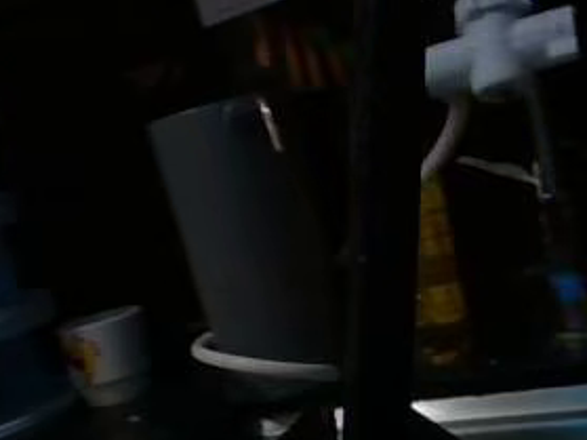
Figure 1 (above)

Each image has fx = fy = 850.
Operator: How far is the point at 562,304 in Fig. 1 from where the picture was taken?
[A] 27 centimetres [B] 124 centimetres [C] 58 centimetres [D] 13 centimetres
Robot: [C]
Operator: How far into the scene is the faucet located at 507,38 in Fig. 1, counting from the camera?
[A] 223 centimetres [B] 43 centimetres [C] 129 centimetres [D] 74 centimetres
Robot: [B]
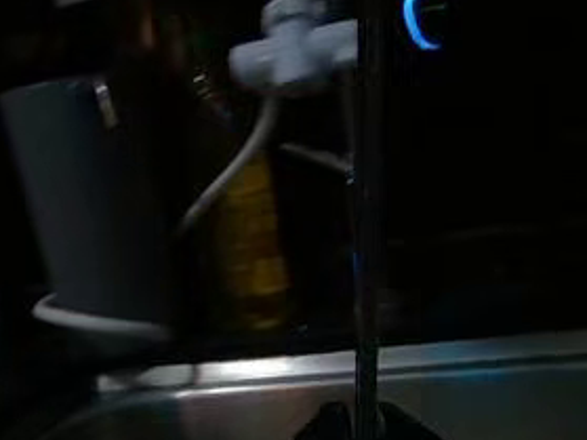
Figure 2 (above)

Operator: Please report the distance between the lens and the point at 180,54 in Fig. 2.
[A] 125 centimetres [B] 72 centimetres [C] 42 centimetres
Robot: [B]
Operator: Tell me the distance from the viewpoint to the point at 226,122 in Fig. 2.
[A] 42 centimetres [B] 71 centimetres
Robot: [B]
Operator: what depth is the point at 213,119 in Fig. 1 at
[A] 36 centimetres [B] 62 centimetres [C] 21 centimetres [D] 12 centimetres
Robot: [B]
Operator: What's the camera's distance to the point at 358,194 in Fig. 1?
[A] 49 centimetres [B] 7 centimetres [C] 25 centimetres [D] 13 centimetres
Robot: [B]
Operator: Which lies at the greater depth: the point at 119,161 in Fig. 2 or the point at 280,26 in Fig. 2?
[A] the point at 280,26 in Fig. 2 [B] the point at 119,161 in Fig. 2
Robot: [B]
